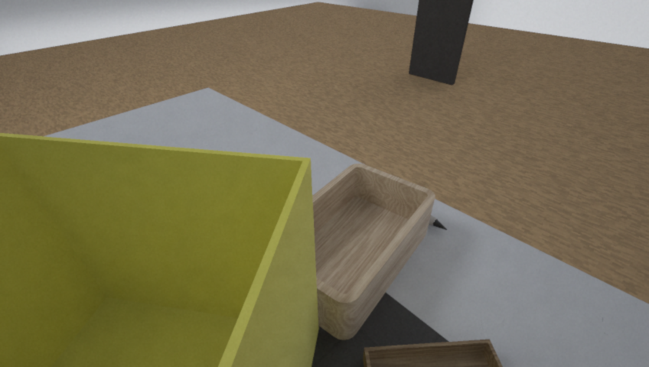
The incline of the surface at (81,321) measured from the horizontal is 89 degrees.
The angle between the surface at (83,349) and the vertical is 90 degrees.
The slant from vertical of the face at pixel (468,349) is 1 degree.
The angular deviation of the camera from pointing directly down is 53 degrees.
